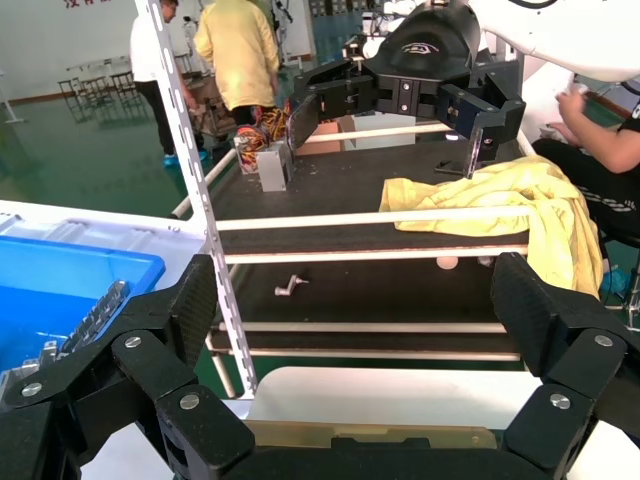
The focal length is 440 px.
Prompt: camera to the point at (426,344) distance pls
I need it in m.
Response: 1.36m

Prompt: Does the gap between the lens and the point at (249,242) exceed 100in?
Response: No

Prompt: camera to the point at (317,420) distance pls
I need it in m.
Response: 0.72m

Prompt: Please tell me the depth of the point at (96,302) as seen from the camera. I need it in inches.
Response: 21in

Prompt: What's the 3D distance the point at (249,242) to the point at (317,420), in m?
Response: 0.62m

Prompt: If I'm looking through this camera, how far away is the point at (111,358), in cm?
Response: 11cm

